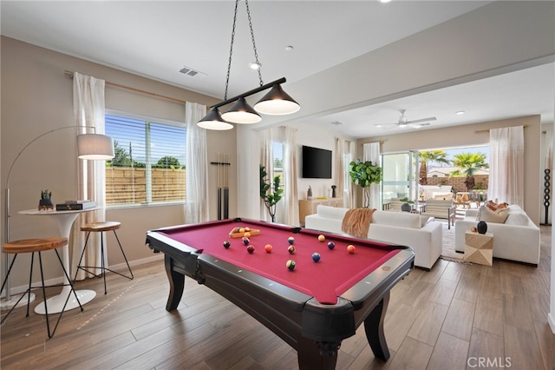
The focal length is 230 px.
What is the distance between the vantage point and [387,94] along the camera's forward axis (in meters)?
2.67

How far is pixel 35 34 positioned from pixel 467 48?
4.51 meters

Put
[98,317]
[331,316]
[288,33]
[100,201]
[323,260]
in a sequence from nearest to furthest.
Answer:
[331,316] < [323,260] < [98,317] < [288,33] < [100,201]

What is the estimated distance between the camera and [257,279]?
1129 mm

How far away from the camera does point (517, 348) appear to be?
1.68 meters

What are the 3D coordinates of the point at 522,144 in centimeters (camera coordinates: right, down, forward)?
(593, -98, 548)

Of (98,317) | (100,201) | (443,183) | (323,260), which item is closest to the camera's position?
(323,260)

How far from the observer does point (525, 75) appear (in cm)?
341

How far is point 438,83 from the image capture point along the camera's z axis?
2355 millimetres

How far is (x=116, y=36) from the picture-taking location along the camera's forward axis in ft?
8.30

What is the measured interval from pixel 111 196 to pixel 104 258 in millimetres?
844

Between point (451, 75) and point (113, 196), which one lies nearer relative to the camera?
point (451, 75)

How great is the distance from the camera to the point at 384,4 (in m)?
2.10

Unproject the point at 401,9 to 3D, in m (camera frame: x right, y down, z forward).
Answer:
(1.17, -1.66, 2.15)

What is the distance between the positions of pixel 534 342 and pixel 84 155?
14.5 feet

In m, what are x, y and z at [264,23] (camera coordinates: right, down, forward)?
(-0.13, -1.67, 2.35)

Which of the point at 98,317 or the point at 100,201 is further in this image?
the point at 100,201

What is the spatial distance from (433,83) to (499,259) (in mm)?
3084

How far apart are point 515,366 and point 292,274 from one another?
1.69 meters

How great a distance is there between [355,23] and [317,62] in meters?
0.79

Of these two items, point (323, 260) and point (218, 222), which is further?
point (218, 222)

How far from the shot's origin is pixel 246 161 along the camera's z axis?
177 inches

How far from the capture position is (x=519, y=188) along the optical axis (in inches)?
217
